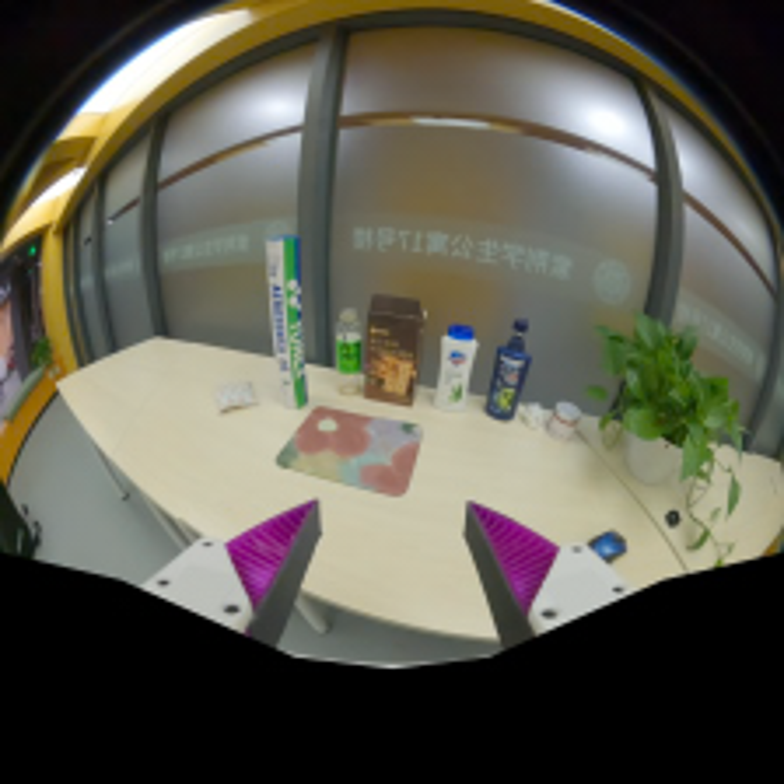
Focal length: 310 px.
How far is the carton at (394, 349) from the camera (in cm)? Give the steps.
Physical span ≈ 10.9 cm
Opposite edges: (369, 347), (418, 352)
Span in the image = √((418 - 369)² + (352 - 347)²) = 49 px
Depth = focal length × physical span / span in the image = 310 × 10.9 / 49 = 69.0 cm
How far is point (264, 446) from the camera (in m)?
0.581
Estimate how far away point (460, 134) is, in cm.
54.9
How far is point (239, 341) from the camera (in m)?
1.069
